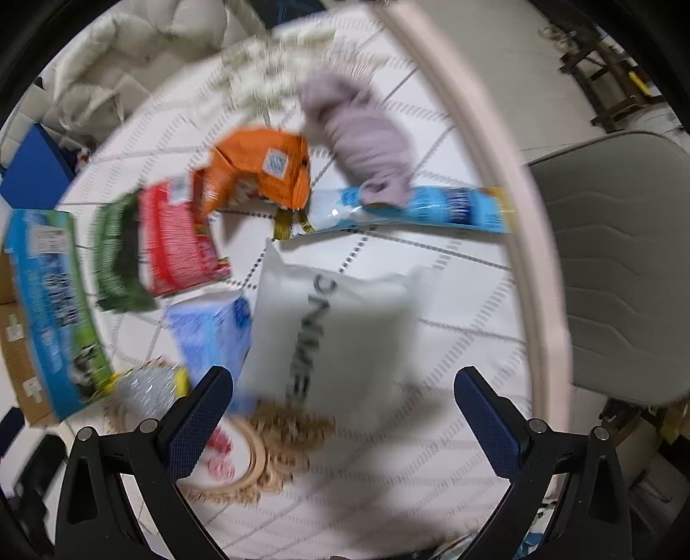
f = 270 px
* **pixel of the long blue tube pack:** (423, 209)
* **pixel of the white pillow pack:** (337, 332)
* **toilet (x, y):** not found
